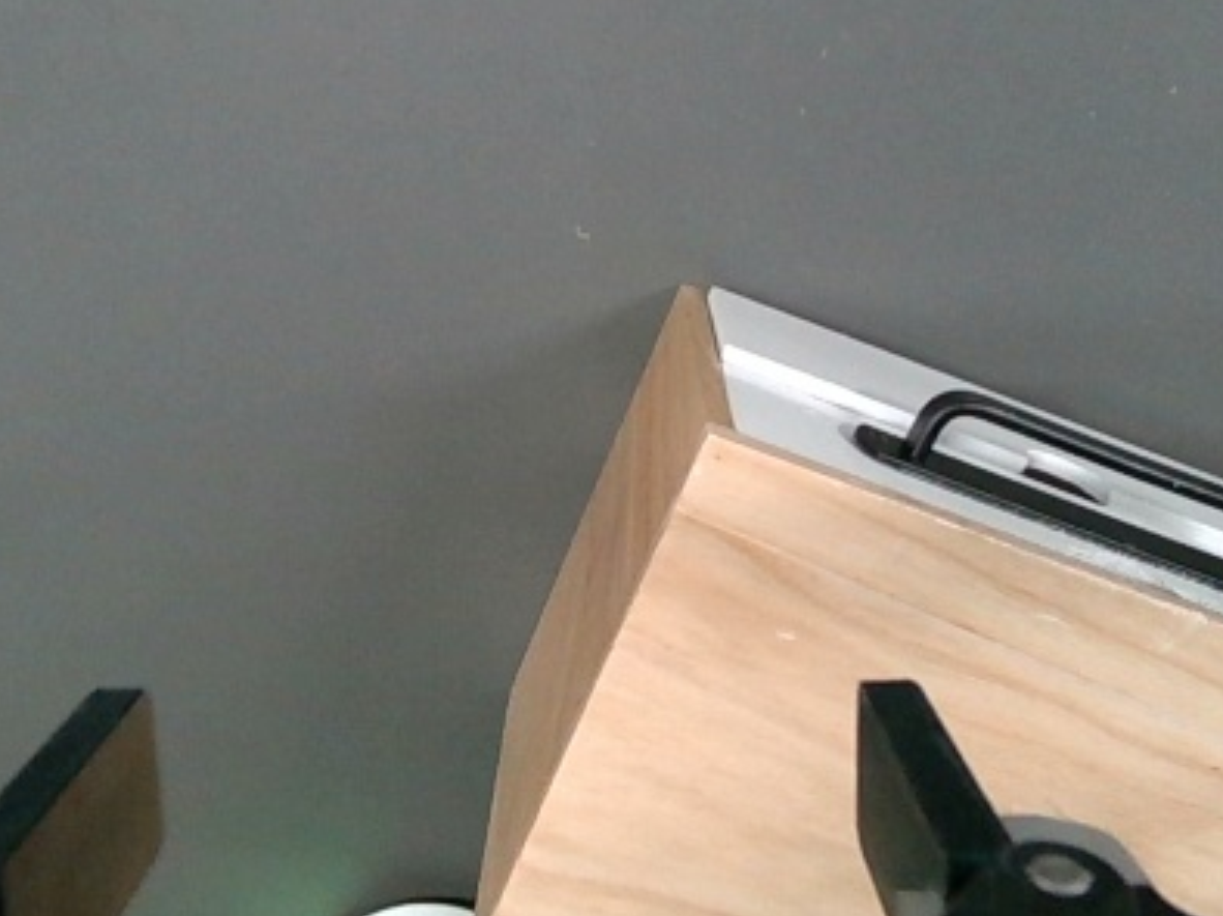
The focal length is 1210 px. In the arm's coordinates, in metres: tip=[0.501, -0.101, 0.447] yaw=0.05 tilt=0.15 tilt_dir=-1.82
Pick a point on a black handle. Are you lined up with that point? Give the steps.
Black handle: at (911, 448)
Where the gripper would land: (606, 221)
Offset right in the picture ≈ 0.122 m
Offset up in the picture ≈ -0.064 m
Picture right, in the arm's axes = (cos(yaw), sin(yaw)) = (cos(0.05), sin(0.05)) = (0.999, 0.050)
Picture up, in the arm's axes = (-sin(yaw), cos(yaw)) = (-0.050, 0.999)
Move = offset right · picture right + offset up · picture up = 0.122 · (0.999, 0.050) + (-0.064) · (-0.050, 0.999) = (0.125, -0.058) m
Goal = tip + move = (0.501, -0.101) + (0.125, -0.058) = (0.626, -0.159) m
Length of the move = √(0.125² + (-0.058)²) = 0.138 m
Lined up (within 0.02 m)? 0.138 ≥ 0.02, so no
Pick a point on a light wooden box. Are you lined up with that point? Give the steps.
Light wooden box: at (678, 886)
Where the gripper would land: (606, 221)
Offset right in the picture ≈ 0.030 m
Offset up in the picture ≈ -0.223 m
Picture right, in the arm's axes = (cos(yaw), sin(yaw)) = (cos(0.05), sin(0.05)) = (0.999, 0.050)
Picture up, in the arm's axes = (-sin(yaw), cos(yaw)) = (-0.050, 0.999)
Move = offset right · picture right + offset up · picture up = 0.030 · (0.999, 0.050) + (-0.223) · (-0.050, 0.999) = (0.041, -0.221) m
Goal = tip + move = (0.501, -0.101) + (0.041, -0.221) = (0.542, -0.322) m
Length of the move = √(0.041² + (-0.221)²) = 0.225 m
Lined up (within 0.02 m)? 0.225 ≥ 0.02, so no
